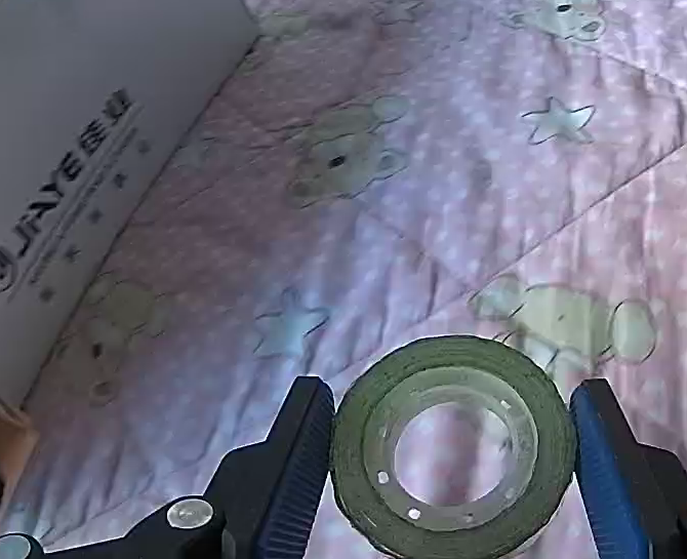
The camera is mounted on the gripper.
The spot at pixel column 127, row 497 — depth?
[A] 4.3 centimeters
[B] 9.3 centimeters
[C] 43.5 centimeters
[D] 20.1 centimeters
[D]
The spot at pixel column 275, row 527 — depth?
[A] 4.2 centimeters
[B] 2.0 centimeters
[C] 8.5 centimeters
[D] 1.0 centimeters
[C]
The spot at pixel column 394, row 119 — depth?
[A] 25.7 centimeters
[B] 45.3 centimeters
[A]
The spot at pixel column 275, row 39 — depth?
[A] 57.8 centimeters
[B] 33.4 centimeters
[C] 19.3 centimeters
[B]
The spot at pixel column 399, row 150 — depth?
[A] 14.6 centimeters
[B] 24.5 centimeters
[B]
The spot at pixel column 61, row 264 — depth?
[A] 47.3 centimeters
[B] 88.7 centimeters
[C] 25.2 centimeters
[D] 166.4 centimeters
[C]
